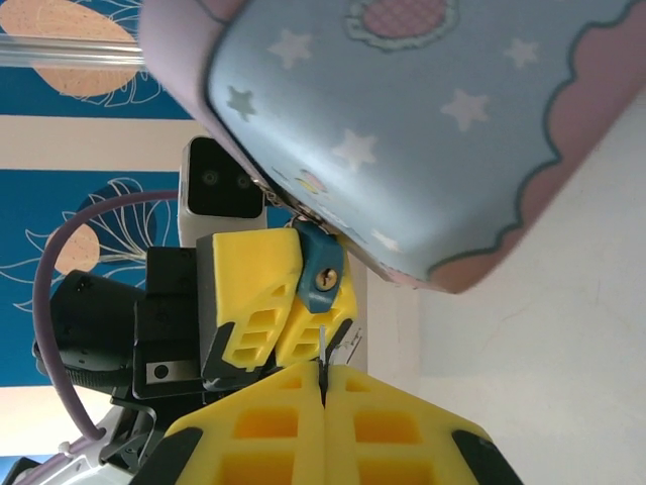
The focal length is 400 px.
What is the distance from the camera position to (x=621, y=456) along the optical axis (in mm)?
176

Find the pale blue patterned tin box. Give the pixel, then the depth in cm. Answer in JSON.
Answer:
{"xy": [424, 111], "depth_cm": 6.3}

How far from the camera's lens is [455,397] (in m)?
0.347

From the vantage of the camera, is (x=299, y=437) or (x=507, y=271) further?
(x=507, y=271)

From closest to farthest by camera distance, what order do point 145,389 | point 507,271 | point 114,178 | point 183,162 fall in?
point 145,389
point 183,162
point 507,271
point 114,178

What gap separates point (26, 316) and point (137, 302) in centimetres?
75.8

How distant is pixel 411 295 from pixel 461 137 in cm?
42.8

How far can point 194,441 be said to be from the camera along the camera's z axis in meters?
0.060

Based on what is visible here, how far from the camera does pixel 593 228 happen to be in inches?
7.57

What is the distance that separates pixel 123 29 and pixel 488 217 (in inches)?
34.21

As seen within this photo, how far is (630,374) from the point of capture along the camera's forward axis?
17.1 centimetres

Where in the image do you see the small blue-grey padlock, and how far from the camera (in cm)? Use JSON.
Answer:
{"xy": [320, 265], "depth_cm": 12.8}

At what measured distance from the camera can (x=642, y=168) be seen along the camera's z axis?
166mm

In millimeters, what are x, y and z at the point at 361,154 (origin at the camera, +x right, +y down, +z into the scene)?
(7, -15, 66)

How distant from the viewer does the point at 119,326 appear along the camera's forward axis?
9.11 inches

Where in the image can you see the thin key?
(321,342)

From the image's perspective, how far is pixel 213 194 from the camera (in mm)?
209

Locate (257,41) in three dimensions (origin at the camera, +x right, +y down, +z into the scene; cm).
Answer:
(-1.1, -3.4, 6.6)

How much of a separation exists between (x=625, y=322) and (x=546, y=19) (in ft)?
0.541

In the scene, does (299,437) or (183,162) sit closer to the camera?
(299,437)
